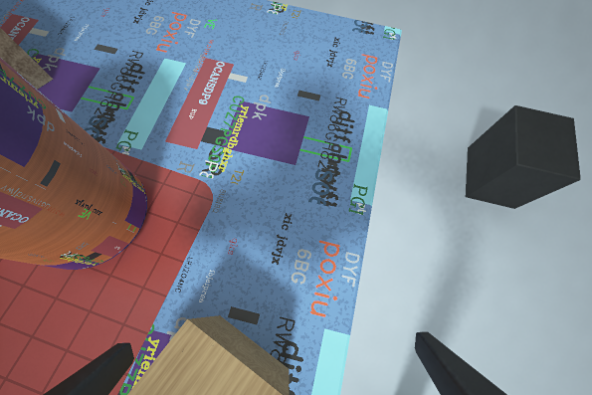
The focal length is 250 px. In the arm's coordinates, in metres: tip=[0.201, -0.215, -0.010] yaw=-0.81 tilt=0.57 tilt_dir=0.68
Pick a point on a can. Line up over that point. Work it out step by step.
Can: at (49, 180)
Going straight down, the gripper lands at: (280, 328)
Offset right in the image ≈ -0.089 m
Offset up in the image ≈ 0.062 m
Image right, in the arm's axes = (cos(yaw), sin(yaw)) = (cos(-0.81), sin(-0.81)) = (0.689, -0.724)
Image up, in the arm's axes = (-sin(yaw), cos(yaw)) = (0.724, 0.689)
Move = offset right × image right + offset up × image up = -0.089 × (0.689, -0.724) + 0.062 × (0.724, 0.689) = (-0.016, 0.107) m
Goal = tip + move = (0.201, -0.215) + (-0.016, 0.107) = (0.185, -0.108) m
Distance to move = √((-0.016)² + 0.107²) = 0.108 m
Lined up to begin with (within 0.02 m)? 0.108 ≥ 0.02, so no
